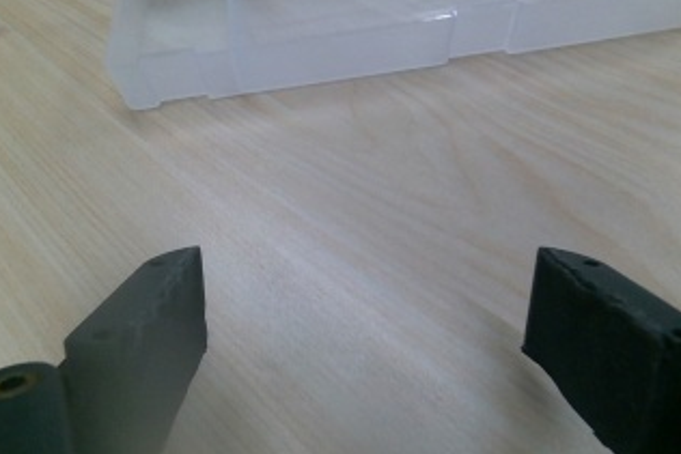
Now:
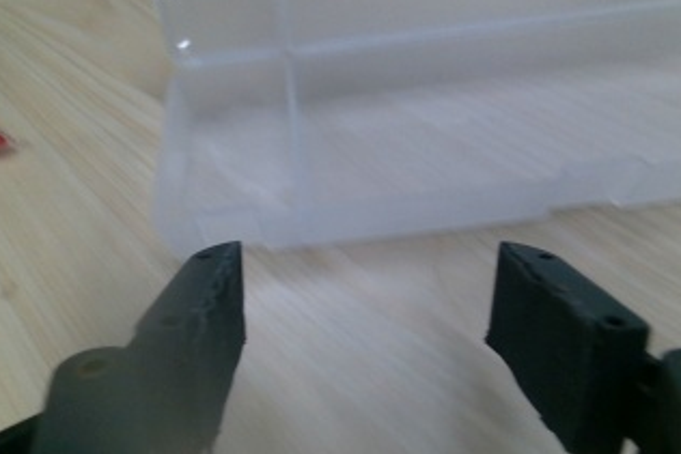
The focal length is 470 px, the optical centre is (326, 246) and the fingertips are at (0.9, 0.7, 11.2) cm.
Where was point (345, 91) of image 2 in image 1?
out of view
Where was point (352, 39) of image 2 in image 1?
out of view
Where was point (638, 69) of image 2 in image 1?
out of view
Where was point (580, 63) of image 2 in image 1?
out of view
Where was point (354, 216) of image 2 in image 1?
[282, 65]
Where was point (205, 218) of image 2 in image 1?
[153, 61]
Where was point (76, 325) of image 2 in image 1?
[46, 163]
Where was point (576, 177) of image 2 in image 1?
[470, 26]
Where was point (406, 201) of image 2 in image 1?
[325, 49]
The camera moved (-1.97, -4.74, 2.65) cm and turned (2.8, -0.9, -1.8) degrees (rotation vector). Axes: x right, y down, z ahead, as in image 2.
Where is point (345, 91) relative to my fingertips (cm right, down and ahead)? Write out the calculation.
Match in image 1: out of view, so can't triangulate
Depth ~ 18.7 cm
Right of the camera = (x - centre x) * depth / focal length = (345 - 326) * 18.7 / 470 = 0.8 cm
Down from the camera = (y - centre y) * depth / focal length = (91 - 246) * 18.7 / 470 = -6.2 cm
From the fingertips = (right, down, depth) - fingertips = (0.8, -6.2, 18.7) - (0.9, 0.7, 11.2) = (-0.1, -6.9, 7.5) cm
Between the fingers? no
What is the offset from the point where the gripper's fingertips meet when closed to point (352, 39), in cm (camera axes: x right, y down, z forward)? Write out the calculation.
Match in image 1: out of view, so can't triangulate
Depth ~ 20.5 cm
Right of the camera = (x - centre x) * depth / focal length = (352 - 326) * 20.5 / 470 = 1.1 cm
Down from the camera = (y - centre y) * depth / focal length = (39 - 246) * 20.5 / 470 = -9.0 cm
From the fingertips = (right, down, depth) - fingertips = (1.1, -9.0, 20.5) - (0.9, 0.7, 11.2) = (0.2, -9.7, 9.3) cm
Between the fingers? no
